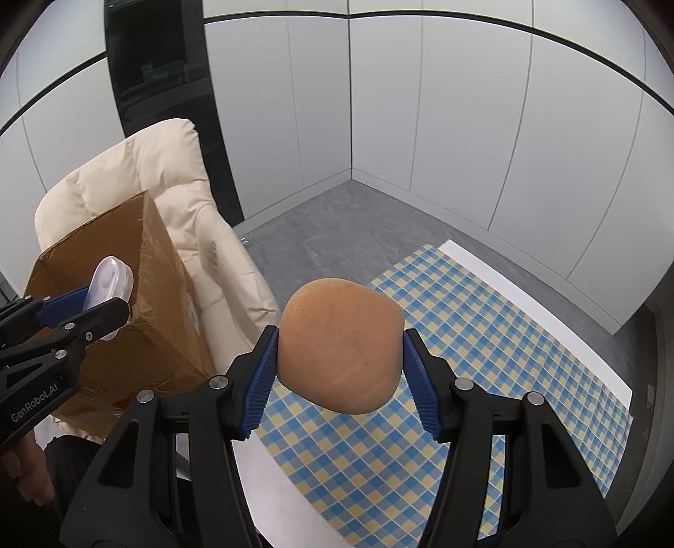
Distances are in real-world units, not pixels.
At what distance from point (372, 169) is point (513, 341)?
4.259ft

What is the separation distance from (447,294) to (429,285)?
0.034 m

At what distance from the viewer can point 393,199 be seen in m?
1.419

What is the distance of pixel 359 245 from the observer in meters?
1.165

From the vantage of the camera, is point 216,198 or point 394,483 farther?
point 216,198

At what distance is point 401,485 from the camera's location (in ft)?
0.678

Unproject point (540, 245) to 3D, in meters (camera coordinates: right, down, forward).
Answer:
(0.900, -0.092, 0.892)

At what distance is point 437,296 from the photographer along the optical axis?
0.390 metres

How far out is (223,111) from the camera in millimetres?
831

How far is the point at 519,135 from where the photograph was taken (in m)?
0.727

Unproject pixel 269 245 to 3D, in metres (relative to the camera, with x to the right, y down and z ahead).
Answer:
(-0.319, -0.094, 1.190)

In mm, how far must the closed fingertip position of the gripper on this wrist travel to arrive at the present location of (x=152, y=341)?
196

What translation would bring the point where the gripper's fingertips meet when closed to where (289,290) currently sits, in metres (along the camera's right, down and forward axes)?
(-0.191, 0.060, 0.879)

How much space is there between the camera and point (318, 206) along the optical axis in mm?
1394

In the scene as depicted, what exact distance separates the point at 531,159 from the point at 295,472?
1157 millimetres

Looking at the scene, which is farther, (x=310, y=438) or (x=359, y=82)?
(x=359, y=82)

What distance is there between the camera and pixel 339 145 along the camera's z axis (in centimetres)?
137.7

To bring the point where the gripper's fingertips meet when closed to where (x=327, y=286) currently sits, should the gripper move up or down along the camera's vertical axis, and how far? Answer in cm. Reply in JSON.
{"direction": "up", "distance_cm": 2.7}

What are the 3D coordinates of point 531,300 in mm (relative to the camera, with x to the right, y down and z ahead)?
(350, 62, 371)

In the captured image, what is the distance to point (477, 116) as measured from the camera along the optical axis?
2.685 ft

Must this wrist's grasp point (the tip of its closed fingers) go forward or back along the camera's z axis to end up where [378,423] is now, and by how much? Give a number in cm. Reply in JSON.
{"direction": "forward", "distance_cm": 13.6}

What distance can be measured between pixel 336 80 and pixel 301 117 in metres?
0.293

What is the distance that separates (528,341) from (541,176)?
81.0 centimetres

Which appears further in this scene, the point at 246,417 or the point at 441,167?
the point at 441,167

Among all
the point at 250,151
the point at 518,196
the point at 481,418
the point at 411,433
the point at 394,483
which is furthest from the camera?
the point at 250,151

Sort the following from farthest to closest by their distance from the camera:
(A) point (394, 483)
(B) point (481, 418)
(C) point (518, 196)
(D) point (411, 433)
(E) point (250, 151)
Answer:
(E) point (250, 151), (C) point (518, 196), (D) point (411, 433), (A) point (394, 483), (B) point (481, 418)

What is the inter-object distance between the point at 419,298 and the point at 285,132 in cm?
105.2
